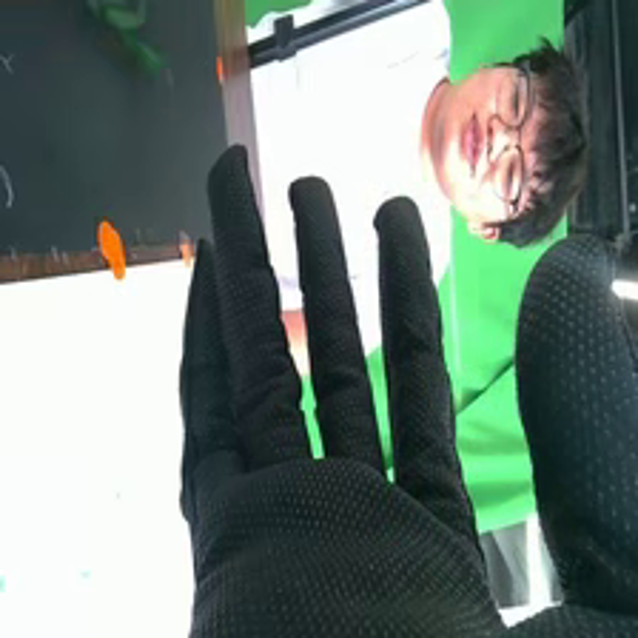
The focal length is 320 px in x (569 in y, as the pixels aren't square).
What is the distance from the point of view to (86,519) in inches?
6.48

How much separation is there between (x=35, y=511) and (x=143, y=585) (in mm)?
79

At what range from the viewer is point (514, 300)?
50.97 inches

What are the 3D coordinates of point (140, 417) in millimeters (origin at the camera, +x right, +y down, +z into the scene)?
(-118, 37, 209)

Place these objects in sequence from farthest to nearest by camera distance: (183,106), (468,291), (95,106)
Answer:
1. (468,291)
2. (183,106)
3. (95,106)

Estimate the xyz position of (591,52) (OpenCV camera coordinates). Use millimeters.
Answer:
(1628, -900, 1934)

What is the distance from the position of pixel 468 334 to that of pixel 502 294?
158mm

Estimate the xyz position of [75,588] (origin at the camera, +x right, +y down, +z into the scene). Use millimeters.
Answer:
(-121, 75, 157)

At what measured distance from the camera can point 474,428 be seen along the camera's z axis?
1.363 meters

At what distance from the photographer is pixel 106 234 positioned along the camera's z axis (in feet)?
0.622

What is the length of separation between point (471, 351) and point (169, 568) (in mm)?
1331

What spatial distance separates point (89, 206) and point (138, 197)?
43mm

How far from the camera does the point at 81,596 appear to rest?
0.523 ft

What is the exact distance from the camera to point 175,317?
10.10 inches

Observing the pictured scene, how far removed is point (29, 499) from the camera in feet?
0.456

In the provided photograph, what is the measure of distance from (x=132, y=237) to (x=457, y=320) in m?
1.308

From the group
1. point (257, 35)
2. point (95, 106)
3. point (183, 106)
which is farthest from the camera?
point (257, 35)

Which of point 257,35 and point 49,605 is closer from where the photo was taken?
point 49,605

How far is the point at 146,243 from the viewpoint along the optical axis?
0.227 m

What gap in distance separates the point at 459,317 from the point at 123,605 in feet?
4.372

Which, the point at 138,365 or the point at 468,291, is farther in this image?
the point at 468,291

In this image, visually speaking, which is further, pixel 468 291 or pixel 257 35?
pixel 468 291

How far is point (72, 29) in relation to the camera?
0.570 feet
